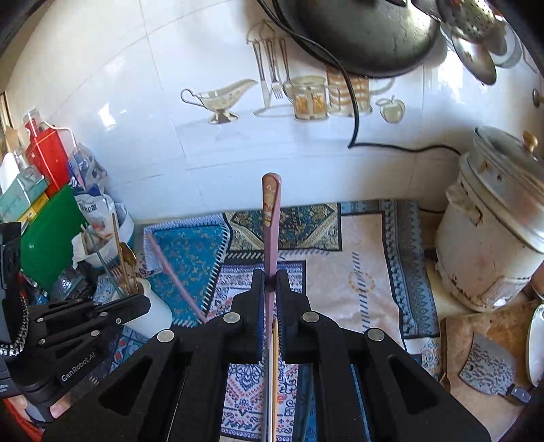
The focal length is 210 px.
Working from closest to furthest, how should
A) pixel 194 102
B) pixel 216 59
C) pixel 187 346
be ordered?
1. pixel 187 346
2. pixel 216 59
3. pixel 194 102

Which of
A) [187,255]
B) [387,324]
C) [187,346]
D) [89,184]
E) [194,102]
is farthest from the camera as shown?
[187,255]

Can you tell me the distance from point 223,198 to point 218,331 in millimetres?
384

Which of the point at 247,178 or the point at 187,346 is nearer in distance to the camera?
the point at 187,346

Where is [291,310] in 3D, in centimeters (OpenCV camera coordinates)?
(1.1, 3.7, 8.5)

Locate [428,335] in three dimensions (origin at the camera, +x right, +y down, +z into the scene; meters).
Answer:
(0.262, 0.179, 0.227)

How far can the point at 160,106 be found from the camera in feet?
0.987

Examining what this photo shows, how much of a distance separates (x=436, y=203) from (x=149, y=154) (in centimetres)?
63.1

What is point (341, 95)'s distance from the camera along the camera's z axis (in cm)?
25.9

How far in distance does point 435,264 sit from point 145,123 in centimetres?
62.6

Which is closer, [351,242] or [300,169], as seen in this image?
[300,169]

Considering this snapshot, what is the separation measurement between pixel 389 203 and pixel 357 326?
247mm

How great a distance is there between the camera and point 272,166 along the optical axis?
369mm

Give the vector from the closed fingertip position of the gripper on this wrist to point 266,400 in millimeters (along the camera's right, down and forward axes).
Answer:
(-1, 211, 91)

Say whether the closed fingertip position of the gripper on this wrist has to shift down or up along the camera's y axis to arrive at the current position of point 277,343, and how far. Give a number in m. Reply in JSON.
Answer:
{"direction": "down", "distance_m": 0.146}

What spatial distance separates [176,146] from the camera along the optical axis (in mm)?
360

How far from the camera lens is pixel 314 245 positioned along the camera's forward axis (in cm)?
41.6

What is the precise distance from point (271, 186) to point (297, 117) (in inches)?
10.40

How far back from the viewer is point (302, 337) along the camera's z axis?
2.78 inches

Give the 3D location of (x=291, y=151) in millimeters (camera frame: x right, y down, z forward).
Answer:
(44, -126, 342)

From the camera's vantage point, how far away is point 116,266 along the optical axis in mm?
423

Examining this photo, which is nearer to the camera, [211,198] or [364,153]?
[364,153]

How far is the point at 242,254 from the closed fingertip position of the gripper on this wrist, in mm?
310

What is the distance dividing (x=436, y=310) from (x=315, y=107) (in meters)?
0.401

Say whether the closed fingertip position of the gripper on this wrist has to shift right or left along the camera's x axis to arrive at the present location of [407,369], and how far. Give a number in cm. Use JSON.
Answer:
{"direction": "right", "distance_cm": 4.5}

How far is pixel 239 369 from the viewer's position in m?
0.264

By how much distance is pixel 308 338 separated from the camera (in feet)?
0.230
